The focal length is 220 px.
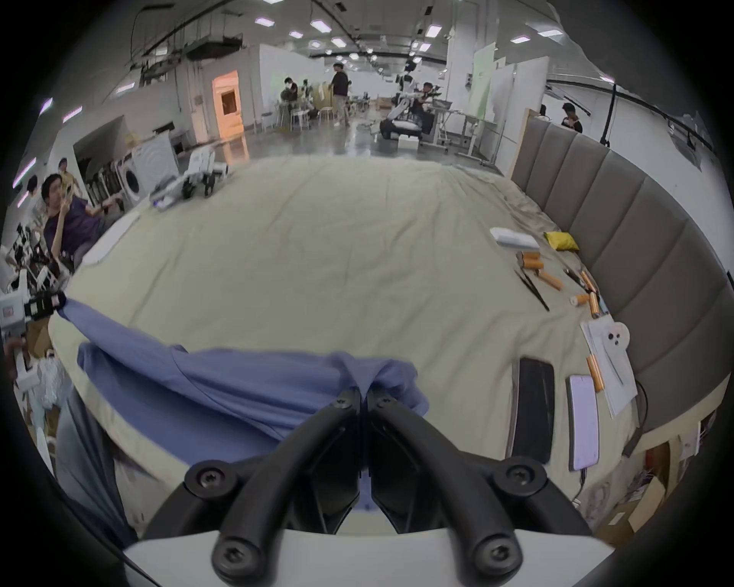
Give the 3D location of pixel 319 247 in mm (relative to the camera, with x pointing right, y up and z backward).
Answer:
(-92, 91, -404)

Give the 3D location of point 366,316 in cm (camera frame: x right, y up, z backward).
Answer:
(-0.1, -3.2, -31.2)

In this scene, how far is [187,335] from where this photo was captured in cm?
26.8

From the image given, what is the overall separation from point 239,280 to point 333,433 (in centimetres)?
35.9

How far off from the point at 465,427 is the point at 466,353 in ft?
0.338

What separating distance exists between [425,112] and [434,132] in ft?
1.447

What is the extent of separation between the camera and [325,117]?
4671 mm

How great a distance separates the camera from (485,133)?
2625 mm

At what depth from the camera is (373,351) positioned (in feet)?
0.910

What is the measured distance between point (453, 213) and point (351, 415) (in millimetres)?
556

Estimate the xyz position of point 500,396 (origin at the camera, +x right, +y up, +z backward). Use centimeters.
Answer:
(17.8, -13.6, -23.5)

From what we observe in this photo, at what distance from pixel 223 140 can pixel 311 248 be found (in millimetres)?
6824

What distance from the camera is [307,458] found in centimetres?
5.3

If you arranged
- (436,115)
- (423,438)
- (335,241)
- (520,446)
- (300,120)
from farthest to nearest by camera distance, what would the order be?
(300,120)
(436,115)
(335,241)
(520,446)
(423,438)

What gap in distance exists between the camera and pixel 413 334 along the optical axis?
29.5 centimetres

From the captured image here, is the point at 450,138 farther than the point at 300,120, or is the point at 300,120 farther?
the point at 300,120

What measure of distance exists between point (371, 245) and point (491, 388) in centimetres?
32.0

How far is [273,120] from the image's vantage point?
4337 millimetres

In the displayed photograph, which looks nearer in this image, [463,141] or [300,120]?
[463,141]

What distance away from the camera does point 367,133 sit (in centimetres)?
347.9

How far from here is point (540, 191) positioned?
1.930 feet

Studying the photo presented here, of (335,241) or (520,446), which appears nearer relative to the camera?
(520,446)

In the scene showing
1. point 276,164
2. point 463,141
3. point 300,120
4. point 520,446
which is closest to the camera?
point 520,446
